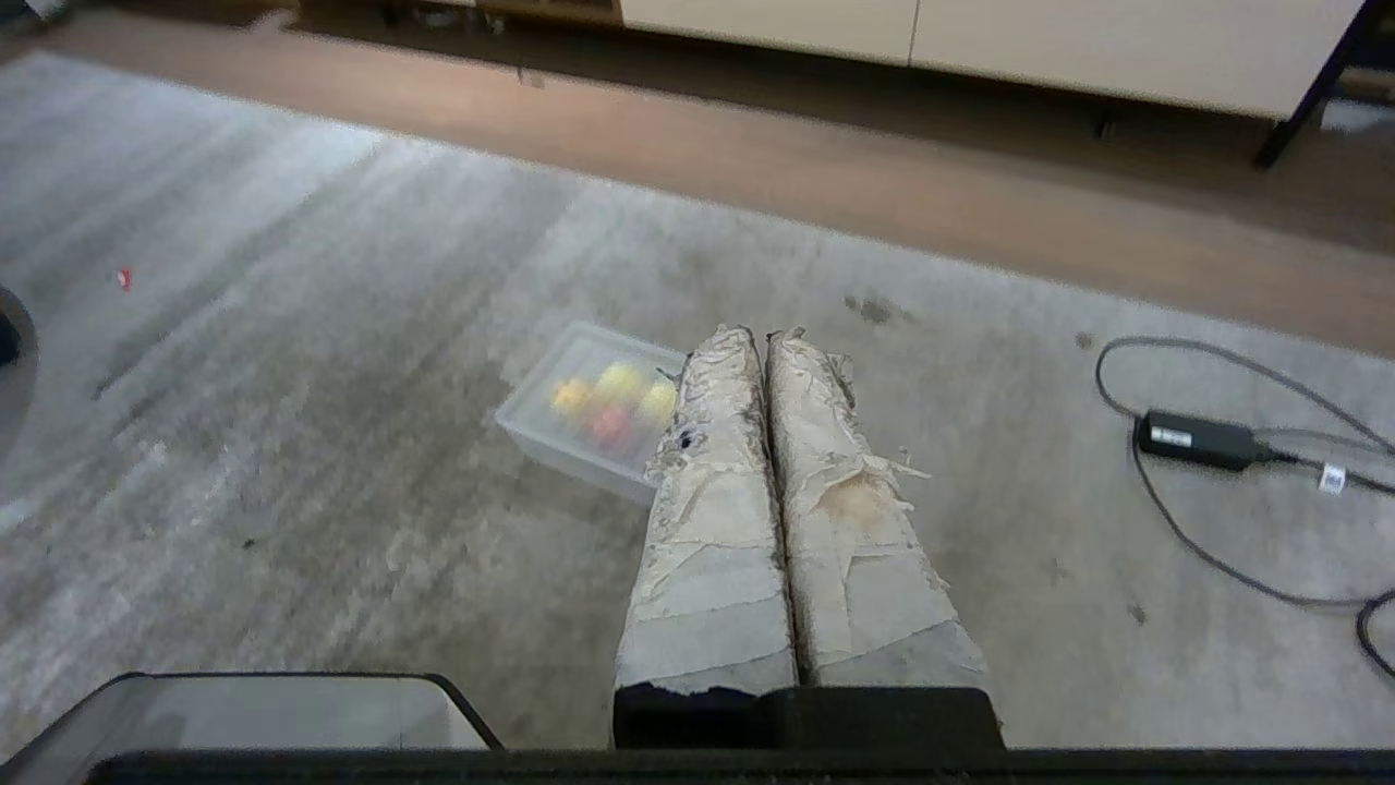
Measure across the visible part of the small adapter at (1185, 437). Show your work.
True size ≈ 15.1 cm
Opposite edges: (1136, 428), (1273, 455)
Size in the image = sqrt((1273 - 1136)^2 + (455 - 428)^2) = 140 px
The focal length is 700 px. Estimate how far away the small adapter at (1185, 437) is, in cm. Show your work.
Depth = focal length * true size / size in the image = 700 * 15.1 / 140 = 75.5 cm
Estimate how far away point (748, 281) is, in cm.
103.9
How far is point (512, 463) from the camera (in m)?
0.862
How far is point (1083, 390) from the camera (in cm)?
87.2
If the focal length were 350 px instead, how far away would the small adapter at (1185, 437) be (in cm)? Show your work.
Depth = focal length * true size / size in the image = 350 * 15.1 / 140 = 37.8 cm
